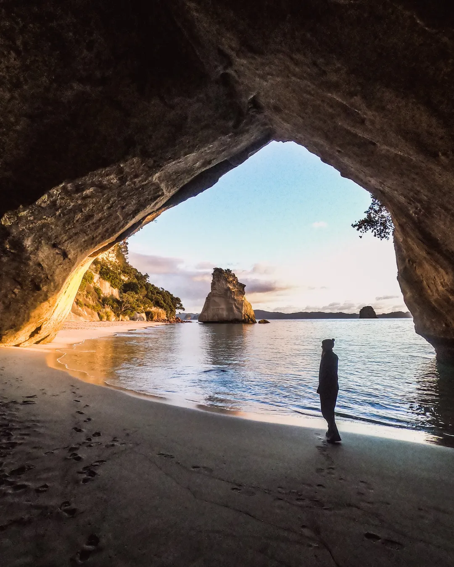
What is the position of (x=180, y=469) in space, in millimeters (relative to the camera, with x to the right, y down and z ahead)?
(-511, 2046, 3129)

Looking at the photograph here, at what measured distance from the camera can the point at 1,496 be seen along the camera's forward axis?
2.41 metres

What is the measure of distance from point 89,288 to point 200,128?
48.7 meters

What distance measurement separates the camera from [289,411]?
265 inches

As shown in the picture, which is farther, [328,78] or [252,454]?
[328,78]

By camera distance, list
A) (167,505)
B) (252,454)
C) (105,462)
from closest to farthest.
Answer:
(167,505)
(105,462)
(252,454)

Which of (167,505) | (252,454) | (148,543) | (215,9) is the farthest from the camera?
(215,9)

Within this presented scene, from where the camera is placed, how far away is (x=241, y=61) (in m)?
5.58

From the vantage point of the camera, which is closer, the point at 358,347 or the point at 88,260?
the point at 88,260

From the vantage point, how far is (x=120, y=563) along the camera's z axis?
185 centimetres

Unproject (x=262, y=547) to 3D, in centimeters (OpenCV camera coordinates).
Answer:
(26, 193, 208)

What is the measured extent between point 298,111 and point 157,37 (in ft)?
10.9

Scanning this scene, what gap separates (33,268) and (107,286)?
50.7 meters

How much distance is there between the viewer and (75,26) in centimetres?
491

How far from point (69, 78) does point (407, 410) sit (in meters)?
10.4

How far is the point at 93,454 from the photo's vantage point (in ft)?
10.8

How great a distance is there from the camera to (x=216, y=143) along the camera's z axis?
8117 millimetres

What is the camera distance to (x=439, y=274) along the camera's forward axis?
373 inches

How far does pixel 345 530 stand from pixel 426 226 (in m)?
7.79

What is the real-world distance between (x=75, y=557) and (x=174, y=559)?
64 cm

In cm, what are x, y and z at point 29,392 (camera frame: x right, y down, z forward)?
(-389, 216, 561)

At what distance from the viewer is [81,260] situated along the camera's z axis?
34.2 ft

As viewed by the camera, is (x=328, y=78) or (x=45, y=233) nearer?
(x=328, y=78)
